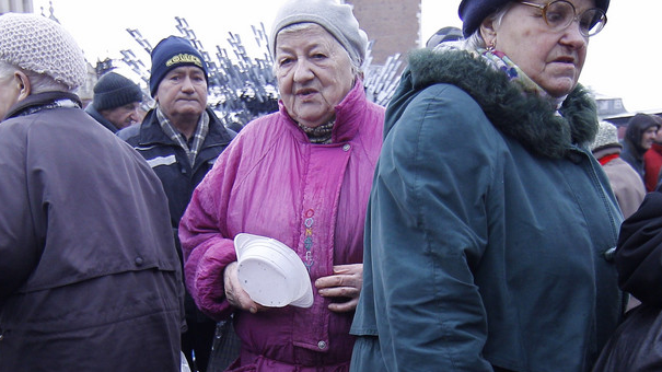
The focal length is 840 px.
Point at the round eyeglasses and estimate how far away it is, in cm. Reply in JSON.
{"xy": [569, 14], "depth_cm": 118.8}
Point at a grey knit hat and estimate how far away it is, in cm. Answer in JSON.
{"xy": [33, 46], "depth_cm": 158.7}
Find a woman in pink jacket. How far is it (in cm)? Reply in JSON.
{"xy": [304, 214], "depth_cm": 156.5}
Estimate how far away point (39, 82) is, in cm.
162.1
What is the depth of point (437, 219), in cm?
109.7
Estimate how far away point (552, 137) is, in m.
1.180
